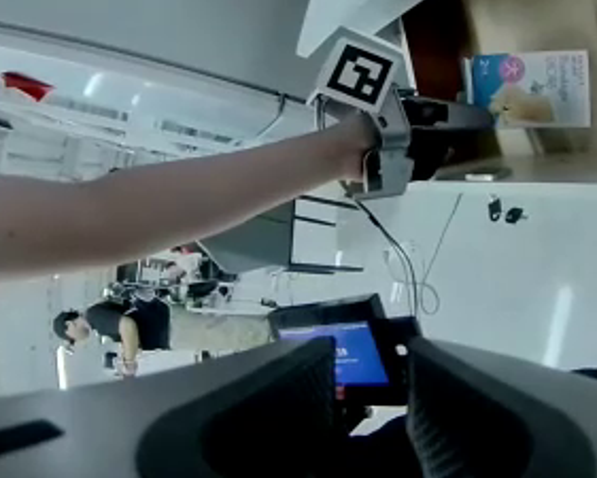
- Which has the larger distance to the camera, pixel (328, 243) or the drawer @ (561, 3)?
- Pixel (328, 243)
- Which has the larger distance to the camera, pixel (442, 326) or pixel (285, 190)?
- Pixel (442, 326)
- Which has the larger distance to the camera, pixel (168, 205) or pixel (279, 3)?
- Pixel (279, 3)
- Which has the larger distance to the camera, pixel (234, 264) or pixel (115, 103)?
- Pixel (234, 264)
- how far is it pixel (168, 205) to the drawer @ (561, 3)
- 485mm
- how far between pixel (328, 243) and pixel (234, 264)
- 804mm
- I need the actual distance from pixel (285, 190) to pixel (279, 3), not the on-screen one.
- 673mm
